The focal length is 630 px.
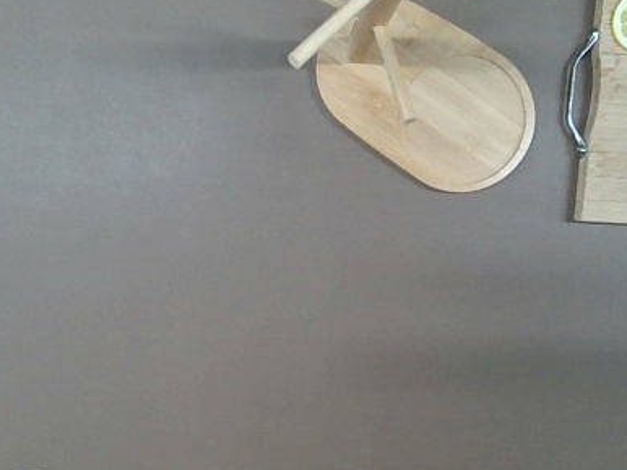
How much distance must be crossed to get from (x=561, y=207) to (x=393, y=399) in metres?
0.247

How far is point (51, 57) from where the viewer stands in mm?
594

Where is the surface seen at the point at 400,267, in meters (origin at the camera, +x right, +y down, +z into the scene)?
(0.084, 0.032, 0.621)

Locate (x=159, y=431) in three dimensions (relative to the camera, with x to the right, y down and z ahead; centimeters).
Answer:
(-15.6, 20.0, 62.0)

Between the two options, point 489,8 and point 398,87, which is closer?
point 398,87

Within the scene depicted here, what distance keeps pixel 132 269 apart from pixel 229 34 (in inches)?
9.55

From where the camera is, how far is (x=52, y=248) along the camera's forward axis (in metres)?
0.605

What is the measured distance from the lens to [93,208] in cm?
60.4

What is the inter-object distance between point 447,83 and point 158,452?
460 millimetres

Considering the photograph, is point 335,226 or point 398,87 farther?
point 335,226

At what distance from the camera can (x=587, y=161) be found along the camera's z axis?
612 millimetres

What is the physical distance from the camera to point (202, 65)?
0.601m

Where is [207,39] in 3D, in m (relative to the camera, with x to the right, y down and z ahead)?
(-0.101, -0.183, 0.600)

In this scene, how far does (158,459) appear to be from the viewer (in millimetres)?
622

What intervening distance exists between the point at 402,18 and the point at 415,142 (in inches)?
4.47

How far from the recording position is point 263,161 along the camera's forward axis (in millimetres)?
609

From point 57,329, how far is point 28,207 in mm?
124

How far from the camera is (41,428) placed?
0.615 meters

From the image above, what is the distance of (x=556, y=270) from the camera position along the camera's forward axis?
2.057 feet

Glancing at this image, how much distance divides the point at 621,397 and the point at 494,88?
0.331m
